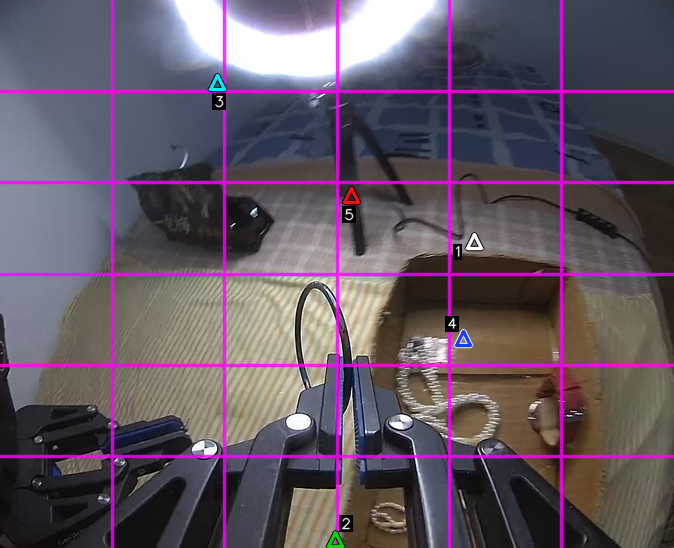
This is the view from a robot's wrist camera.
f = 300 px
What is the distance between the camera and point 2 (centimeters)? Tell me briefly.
It's roughly 17.6 cm from the lens.
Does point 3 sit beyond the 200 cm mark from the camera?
No
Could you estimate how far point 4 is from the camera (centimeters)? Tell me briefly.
I'd estimate 26.0 cm.
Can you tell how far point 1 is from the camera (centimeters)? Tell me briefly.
Looks like 34.0 cm.
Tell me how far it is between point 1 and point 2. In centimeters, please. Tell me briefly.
My estimate is 35.2 cm.
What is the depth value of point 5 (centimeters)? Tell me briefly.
Roughly 34.6 cm from the viewpoint.
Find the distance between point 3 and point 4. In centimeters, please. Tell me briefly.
Best guess: 92.5 cm.
